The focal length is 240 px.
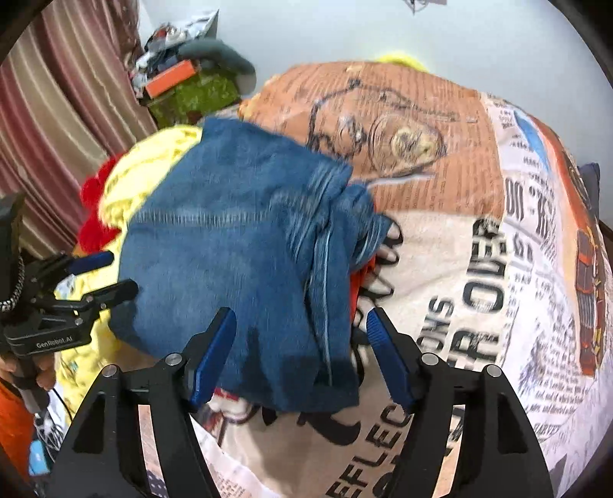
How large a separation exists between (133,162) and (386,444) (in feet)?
1.60

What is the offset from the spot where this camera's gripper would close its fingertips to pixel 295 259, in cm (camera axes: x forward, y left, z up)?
(2.4, 0.3, 3.2)

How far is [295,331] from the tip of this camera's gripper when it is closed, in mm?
14

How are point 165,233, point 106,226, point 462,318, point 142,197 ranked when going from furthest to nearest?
point 106,226 > point 142,197 > point 165,233 > point 462,318

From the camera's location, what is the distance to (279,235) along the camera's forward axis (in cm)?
15.8

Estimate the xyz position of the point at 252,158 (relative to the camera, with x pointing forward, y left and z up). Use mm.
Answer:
(196, 41, 84)

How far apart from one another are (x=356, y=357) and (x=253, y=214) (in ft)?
0.42

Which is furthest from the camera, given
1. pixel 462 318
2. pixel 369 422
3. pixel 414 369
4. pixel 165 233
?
pixel 165 233

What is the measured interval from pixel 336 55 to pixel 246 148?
1101 millimetres

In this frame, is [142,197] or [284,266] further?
[142,197]

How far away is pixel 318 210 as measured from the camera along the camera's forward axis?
0.514 feet

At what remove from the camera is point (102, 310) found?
0.13 metres

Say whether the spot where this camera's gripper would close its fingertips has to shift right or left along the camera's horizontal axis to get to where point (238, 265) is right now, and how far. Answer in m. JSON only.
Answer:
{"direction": "left", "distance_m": 0.040}

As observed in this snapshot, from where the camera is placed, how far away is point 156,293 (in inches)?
6.18

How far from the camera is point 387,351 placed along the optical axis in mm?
82

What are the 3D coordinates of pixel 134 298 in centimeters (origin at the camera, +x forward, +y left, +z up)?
(16.0, 13.7, -3.8)

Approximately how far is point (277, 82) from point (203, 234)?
30.2 centimetres

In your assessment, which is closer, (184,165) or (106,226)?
(184,165)

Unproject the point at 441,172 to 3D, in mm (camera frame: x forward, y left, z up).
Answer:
(241, -176, 100)

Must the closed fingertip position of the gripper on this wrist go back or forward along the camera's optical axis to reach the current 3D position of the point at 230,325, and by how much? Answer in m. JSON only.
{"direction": "back", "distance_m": 0.030}

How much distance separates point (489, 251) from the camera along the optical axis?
0.527 feet

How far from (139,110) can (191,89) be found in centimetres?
43.5

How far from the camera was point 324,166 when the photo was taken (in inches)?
6.85

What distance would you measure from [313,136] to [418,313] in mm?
259

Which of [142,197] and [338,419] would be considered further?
[142,197]

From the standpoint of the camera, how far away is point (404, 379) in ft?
0.21

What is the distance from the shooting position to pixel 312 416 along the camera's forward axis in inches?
5.31
